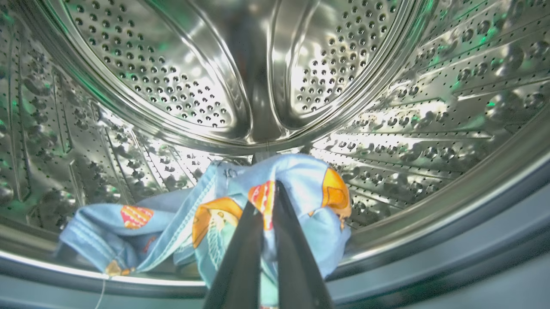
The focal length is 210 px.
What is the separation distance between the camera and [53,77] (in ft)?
0.845

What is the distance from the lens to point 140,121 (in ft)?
1.147

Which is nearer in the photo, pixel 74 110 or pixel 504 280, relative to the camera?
pixel 504 280

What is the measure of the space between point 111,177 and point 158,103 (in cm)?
14.6

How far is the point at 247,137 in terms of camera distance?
396 mm

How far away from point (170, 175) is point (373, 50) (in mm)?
355

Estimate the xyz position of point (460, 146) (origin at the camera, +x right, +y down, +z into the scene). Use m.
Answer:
(0.187, -0.003, 0.207)

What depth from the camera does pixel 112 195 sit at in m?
0.251

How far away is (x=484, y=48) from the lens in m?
0.195

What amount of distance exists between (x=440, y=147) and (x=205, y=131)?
0.347 m

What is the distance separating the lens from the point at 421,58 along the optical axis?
0.873 ft

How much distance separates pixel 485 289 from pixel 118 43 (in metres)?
0.437

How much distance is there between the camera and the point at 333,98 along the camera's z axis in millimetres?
359

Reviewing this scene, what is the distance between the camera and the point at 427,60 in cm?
25.7

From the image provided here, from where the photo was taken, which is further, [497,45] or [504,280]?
[497,45]

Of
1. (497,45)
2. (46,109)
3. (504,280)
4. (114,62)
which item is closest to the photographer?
(504,280)

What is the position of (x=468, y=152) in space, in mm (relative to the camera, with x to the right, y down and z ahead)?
(188, 3, 200)

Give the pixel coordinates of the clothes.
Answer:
(202, 215)
